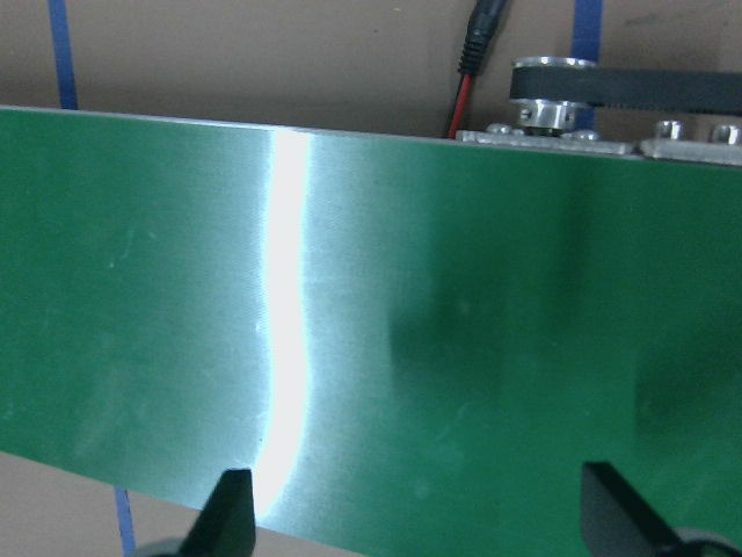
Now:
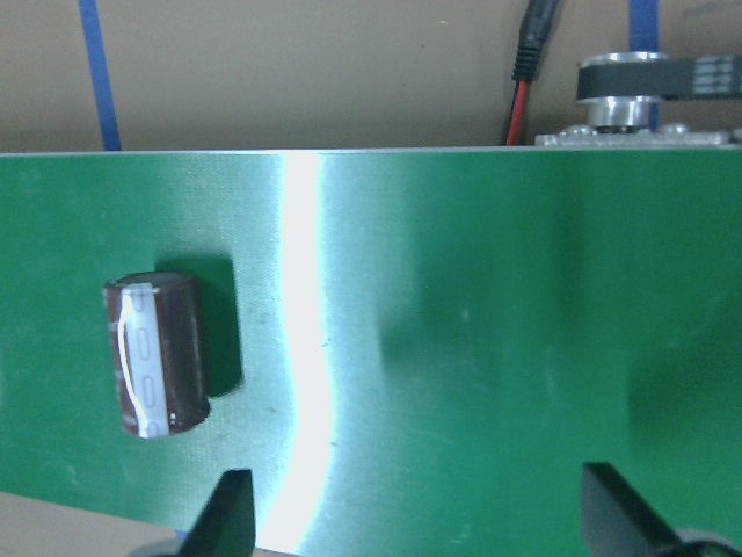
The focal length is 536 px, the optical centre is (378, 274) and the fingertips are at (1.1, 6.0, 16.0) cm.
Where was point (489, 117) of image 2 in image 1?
[434, 108]
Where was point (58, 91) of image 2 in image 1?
[18, 42]
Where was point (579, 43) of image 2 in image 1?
[524, 42]
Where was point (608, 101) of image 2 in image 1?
[536, 103]
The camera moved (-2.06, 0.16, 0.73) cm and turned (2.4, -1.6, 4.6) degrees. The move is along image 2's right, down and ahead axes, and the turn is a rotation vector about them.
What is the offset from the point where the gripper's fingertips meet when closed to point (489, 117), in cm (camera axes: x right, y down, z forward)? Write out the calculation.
Match in image 1: (434, 108)
Lens distortion: small
Corrected for the turn = (434, 108) rotated by (-2.4, 1.6, -4.6) degrees = (436, 127)
Parallax in x = 436 − 489 = -53 px
Pixels from centre = 436 − 378 = 58 px
Depth = (focal length × move right − pixels from centre × move ahead) ÷ parallax = (536 × (-2.06) − 58 × 0.73) ÷ (-53) = (-1104.16 − 42.34) ÷ (-53) = -1146.5 ÷ (-53) = 21.6 cm
Right of the camera = (x − centre x) × depth ÷ focal length = (489 − 378) × 21.6 ÷ 536 = 4.5 cm
Down from the camera = (y − centre y) × depth ÷ focal length = (117 − 274) × 21.6 ÷ 536 = -6.3 cm
From the fingertips = (right, down, depth) − fingertips = (4.5, -6.3, 21.6) − (1.1, 6.0, 16.0) = (3.4, -12.3, 5.6) cm
Is that point where the fingertips would close? no
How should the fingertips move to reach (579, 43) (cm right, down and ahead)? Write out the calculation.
Match in image 1: (524, 42)
Lens distortion: small
Corrected for the turn = (524, 42) rotated by (-2.4, 1.6, -4.6) degrees = (519, 55)
Parallax in x = 519 − 579 = -60 px
Pixels from centre = 519 − 378 = 141 px
Depth = (focal length × move right − pixels from centre × move ahead) ÷ parallax = (536 × (-2.06) − 141 × 0.73) ÷ (-60) = (-1104.16 − 102.93) ÷ (-60) = -1207.09 ÷ (-60) = 20.1 cm
Right of the camera = (x − centre x) × depth ÷ focal length = (579 − 378) × 20.1 ÷ 536 = 7.5 cm
Down from the camera = (y − centre y) × depth ÷ focal length = (43 − 274) × 20.1 ÷ 536 = -8.7 cm
From the fingertips = (right, down, depth) − fingertips = (7.5, -8.7, 20.1) − (1.1, 6.0, 16.0) = (6.4, -14.7, 4.1) cm
Is that point where the fingertips would close? no
